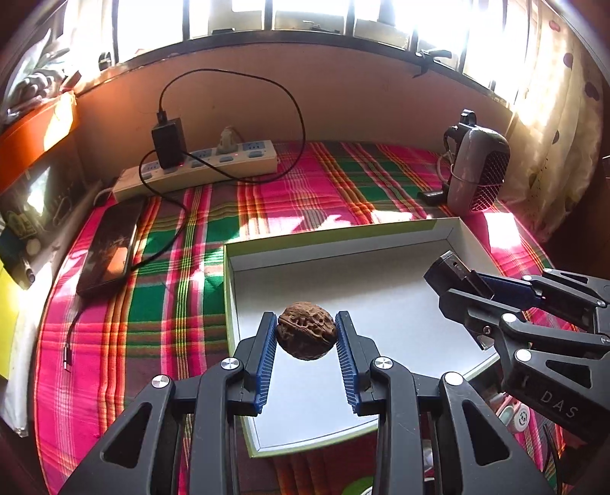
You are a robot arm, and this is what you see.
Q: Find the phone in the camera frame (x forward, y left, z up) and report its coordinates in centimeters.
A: (18.3, 20.5, 0.0)
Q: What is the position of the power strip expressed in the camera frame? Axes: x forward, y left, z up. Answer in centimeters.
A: (29.2, 7.0, 13.5)
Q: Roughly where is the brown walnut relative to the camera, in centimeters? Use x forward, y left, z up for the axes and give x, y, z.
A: (10.3, 0.0, -3.2)
